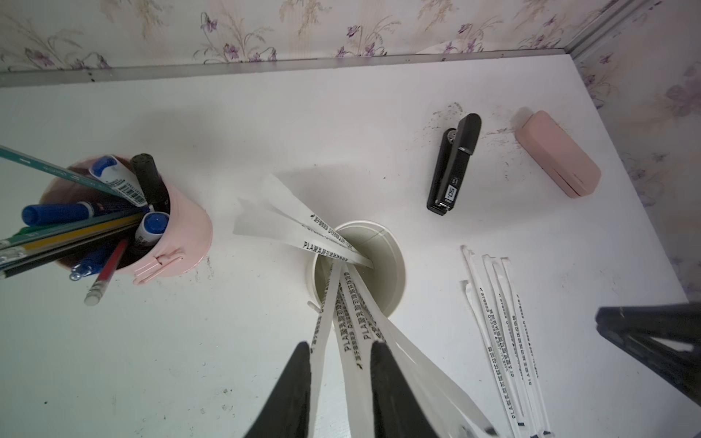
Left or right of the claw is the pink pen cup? Left.
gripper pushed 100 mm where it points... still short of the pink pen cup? Yes.
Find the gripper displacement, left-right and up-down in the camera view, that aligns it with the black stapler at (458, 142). Right by 172 mm and up by 13 mm.
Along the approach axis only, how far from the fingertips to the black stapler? 319 mm.
